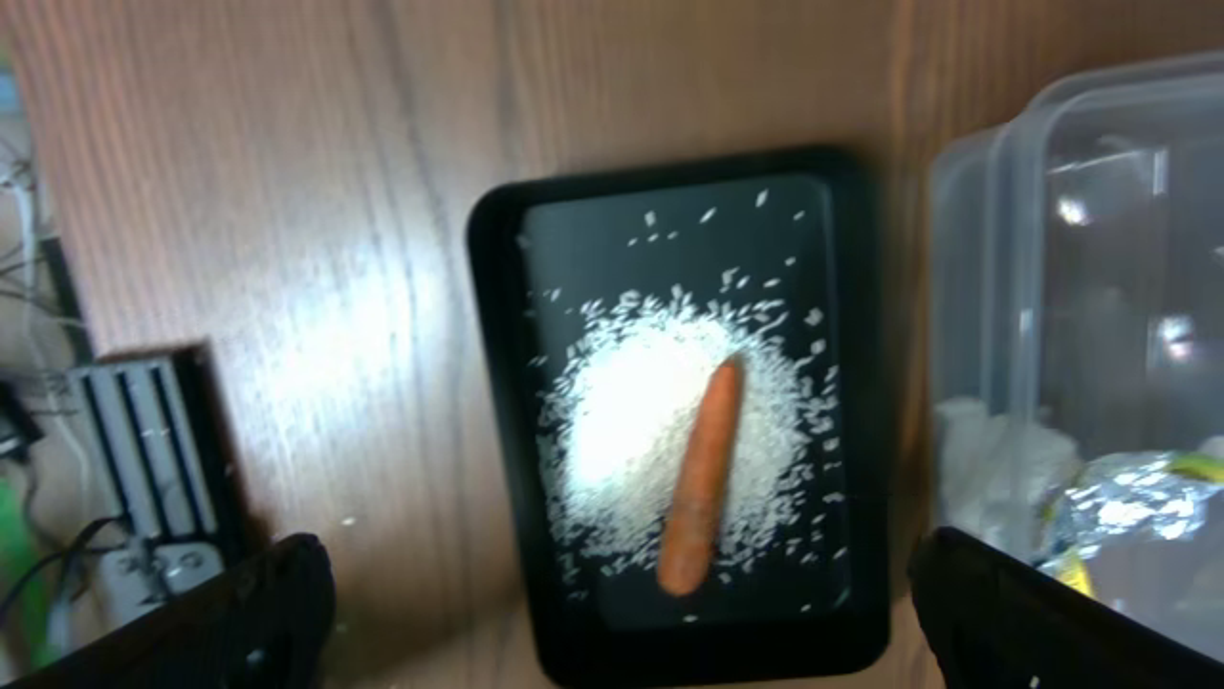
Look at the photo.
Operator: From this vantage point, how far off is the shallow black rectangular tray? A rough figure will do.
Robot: Roughly 33 centimetres.
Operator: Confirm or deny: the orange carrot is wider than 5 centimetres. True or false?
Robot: false
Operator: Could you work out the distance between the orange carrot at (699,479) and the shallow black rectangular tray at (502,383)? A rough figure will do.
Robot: I get 12 centimetres.
